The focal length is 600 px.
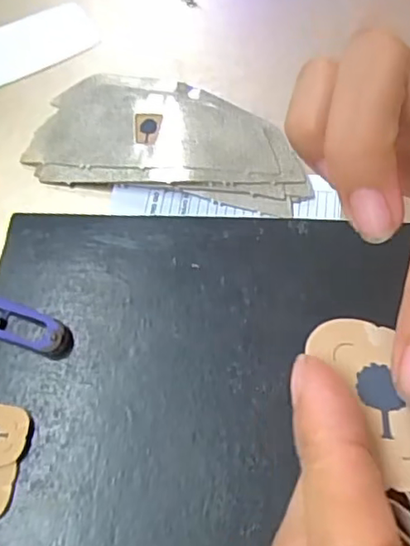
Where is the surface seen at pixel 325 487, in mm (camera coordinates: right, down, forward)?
(21, 37, 102)

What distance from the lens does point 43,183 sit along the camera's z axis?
420 mm

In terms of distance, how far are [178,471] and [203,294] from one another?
9.8cm

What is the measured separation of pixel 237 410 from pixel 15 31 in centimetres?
33.5

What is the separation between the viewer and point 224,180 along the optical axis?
0.392 metres

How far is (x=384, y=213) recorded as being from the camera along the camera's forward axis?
138mm

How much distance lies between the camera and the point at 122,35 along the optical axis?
1.533ft

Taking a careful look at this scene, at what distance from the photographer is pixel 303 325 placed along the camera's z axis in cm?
33.8

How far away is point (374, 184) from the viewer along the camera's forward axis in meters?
0.134

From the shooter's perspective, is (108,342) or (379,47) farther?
(108,342)

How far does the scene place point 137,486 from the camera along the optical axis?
1.030 ft

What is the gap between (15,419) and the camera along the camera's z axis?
0.330m

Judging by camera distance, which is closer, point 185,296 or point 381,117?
point 381,117

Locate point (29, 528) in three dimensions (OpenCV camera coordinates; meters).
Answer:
(-0.082, 0.123, 0.311)

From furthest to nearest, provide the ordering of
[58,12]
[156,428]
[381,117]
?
1. [58,12]
2. [156,428]
3. [381,117]

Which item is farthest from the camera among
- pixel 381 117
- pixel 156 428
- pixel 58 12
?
pixel 58 12

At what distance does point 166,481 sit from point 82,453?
0.045 metres

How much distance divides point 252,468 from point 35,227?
0.628 ft

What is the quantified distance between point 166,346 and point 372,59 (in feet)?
0.768

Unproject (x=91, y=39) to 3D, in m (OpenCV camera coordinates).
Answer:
(-0.084, -0.179, 0.473)

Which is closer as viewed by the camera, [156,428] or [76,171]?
[156,428]

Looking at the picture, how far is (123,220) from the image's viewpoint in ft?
1.241

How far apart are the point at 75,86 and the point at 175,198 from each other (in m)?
0.119
